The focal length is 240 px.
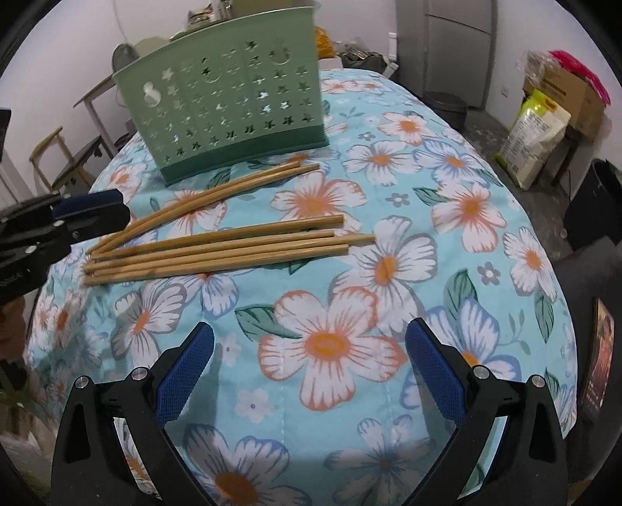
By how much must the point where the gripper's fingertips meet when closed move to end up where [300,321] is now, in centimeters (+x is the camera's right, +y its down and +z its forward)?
(-0.5, -0.3, -0.6)

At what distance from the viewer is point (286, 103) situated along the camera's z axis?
0.603ft

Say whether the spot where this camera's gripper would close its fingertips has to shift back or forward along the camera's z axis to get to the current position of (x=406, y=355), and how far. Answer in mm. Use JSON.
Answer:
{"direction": "back", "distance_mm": 25}

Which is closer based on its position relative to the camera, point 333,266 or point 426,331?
point 426,331

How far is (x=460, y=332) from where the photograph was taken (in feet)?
0.343

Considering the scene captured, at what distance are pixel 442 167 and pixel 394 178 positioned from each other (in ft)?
0.165

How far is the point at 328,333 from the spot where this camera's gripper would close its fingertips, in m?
0.015

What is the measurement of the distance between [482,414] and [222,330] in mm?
127

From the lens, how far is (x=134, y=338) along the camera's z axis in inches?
4.86

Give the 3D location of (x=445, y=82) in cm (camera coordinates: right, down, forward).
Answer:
(103.6, -131.3, 121.3)

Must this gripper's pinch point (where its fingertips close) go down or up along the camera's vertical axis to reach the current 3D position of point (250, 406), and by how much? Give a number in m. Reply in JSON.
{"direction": "down", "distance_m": 0.036}

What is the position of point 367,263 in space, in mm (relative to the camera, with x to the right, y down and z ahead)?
(35, 3, 137)

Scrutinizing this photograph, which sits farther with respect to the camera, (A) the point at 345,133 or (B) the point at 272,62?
(A) the point at 345,133

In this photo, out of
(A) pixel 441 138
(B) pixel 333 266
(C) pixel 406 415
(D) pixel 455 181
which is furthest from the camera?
(A) pixel 441 138

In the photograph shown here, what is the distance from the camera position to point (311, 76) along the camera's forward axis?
0.164 m

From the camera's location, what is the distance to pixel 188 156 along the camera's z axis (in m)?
0.204

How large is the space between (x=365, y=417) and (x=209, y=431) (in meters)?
0.077

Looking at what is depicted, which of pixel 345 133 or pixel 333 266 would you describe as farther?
pixel 345 133

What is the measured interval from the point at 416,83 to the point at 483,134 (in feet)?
2.273

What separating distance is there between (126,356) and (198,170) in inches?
7.27

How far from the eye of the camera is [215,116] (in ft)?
0.586

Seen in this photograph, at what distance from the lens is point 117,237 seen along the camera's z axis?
0.566ft

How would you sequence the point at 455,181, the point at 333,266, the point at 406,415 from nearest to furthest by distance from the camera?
the point at 406,415, the point at 333,266, the point at 455,181

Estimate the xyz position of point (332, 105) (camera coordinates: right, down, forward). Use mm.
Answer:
(30, -188, 253)

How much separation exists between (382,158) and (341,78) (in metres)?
0.236

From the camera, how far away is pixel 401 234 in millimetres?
145

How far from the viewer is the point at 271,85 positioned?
0.167 m
